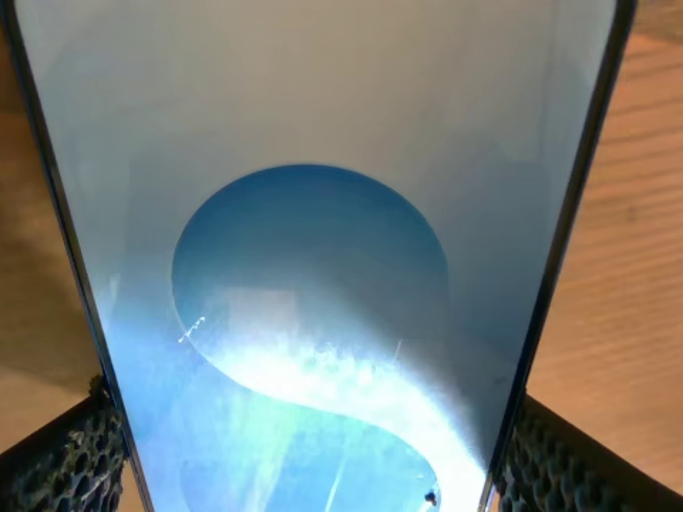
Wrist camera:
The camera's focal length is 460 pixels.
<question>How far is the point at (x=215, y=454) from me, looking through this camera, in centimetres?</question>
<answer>roughly 9.3 cm</answer>
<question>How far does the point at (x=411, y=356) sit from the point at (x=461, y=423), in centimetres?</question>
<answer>roughly 1.9 cm</answer>
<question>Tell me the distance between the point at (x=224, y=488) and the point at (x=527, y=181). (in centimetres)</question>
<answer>roughly 8.5 cm</answer>
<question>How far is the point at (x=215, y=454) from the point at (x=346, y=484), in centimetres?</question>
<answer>roughly 2.8 cm</answer>
